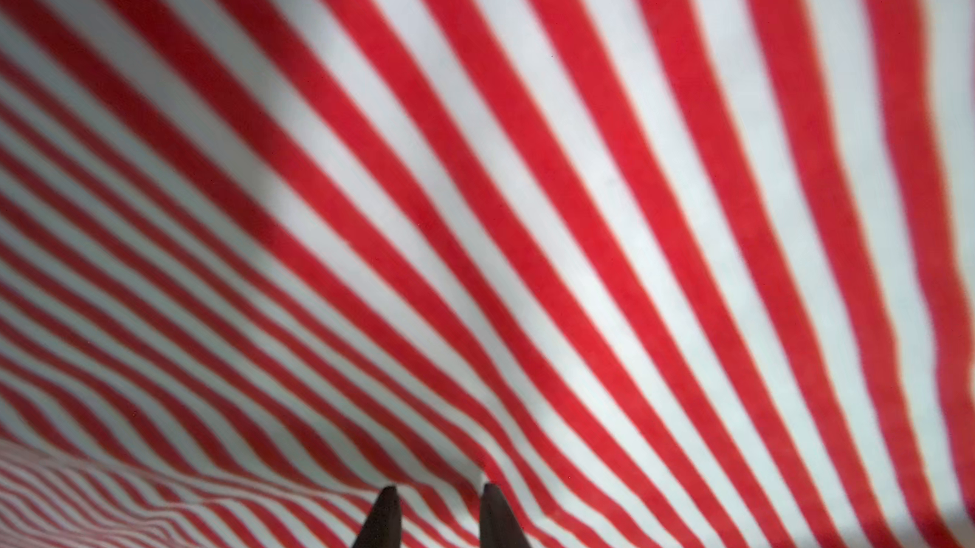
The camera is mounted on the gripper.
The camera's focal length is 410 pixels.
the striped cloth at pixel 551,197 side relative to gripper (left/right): right
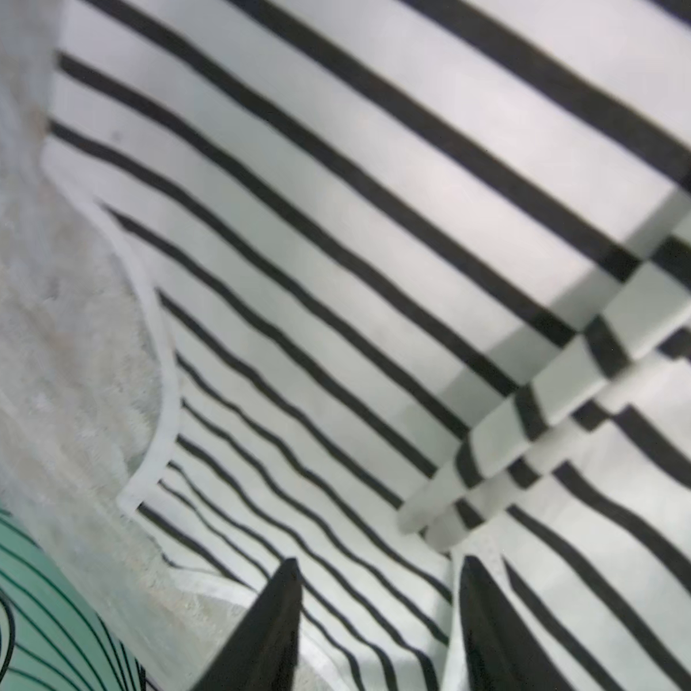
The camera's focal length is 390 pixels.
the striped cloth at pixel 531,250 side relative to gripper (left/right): right
